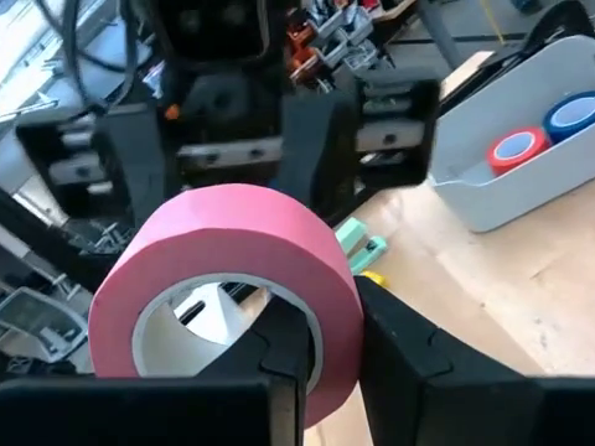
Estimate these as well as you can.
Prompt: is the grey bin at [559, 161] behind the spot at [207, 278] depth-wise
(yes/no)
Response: yes

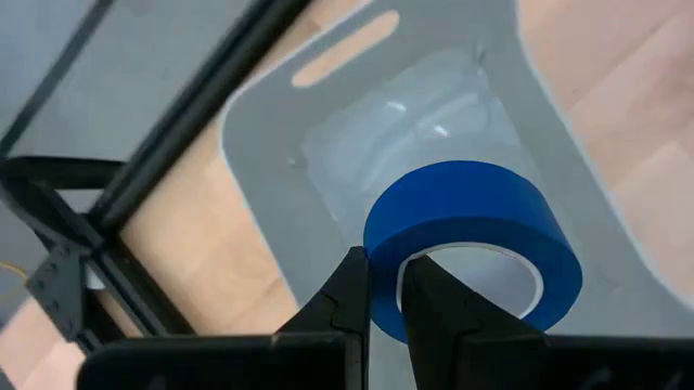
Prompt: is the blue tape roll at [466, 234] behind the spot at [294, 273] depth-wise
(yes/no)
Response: no

